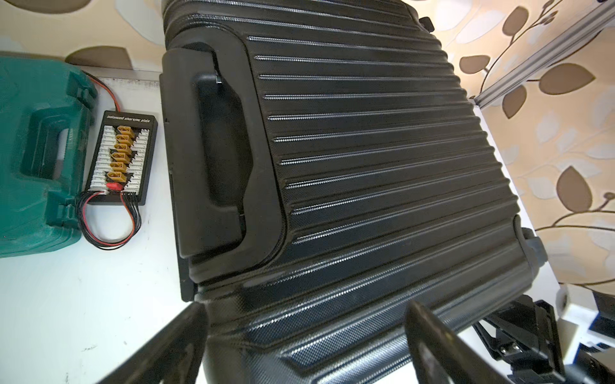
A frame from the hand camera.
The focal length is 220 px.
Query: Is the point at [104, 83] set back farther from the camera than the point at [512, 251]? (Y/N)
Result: Y
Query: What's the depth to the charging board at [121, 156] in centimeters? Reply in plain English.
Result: Looks like 31 cm.
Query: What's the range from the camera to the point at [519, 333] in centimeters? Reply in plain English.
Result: That's 29 cm.
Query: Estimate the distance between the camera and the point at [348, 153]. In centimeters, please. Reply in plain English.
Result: 19 cm or so.
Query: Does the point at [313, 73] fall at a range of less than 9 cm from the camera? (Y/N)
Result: N
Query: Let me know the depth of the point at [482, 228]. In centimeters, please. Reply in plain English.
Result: Its depth is about 21 cm.
